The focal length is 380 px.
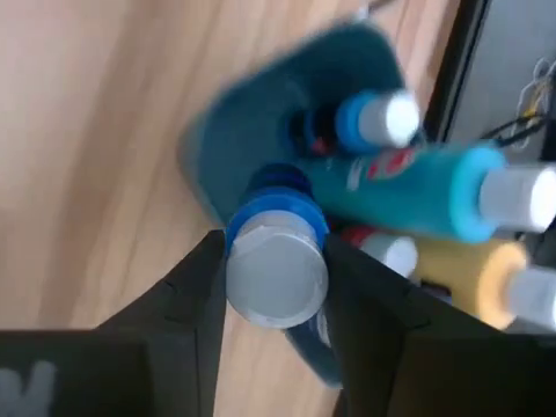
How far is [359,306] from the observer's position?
7.7cm

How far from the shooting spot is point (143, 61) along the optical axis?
228 millimetres

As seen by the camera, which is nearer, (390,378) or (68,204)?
(390,378)

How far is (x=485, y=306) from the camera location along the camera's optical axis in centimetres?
20.1

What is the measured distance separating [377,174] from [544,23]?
95.34 inches

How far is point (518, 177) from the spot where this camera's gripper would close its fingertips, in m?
0.12

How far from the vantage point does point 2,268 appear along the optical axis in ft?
0.65

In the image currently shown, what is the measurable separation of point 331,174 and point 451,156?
75 millimetres

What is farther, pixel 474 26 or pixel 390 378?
pixel 474 26

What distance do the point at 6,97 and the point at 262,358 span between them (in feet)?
0.82

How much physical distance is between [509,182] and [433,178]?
30 millimetres

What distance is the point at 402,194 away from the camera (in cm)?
20.1

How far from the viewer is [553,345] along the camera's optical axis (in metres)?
0.04

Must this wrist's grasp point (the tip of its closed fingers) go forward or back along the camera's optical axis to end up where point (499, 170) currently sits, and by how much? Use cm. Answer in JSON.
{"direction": "forward", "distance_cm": 6.6}

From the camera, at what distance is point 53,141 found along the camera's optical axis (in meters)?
0.20

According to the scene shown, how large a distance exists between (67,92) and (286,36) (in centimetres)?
16.0

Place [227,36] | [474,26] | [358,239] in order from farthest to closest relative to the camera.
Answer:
[474,26] → [227,36] → [358,239]

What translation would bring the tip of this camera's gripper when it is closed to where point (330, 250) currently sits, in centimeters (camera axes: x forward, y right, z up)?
(-1.6, 1.2, 0.9)

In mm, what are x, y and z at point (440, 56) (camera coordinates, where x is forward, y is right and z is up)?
(375, 156, 147)

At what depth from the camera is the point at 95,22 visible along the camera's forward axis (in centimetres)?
21.1

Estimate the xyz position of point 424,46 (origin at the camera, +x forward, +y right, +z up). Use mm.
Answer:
(361, 135, 151)

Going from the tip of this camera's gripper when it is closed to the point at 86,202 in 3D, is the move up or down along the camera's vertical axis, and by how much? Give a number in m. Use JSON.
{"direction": "up", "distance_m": 0.023}

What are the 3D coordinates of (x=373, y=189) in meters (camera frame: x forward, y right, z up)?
(0.217, 0.053, 0.011)

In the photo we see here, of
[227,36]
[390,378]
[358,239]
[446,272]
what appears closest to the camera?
[390,378]

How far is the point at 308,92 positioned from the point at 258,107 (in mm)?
37

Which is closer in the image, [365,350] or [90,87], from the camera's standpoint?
[365,350]

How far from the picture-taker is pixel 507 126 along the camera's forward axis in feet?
6.29
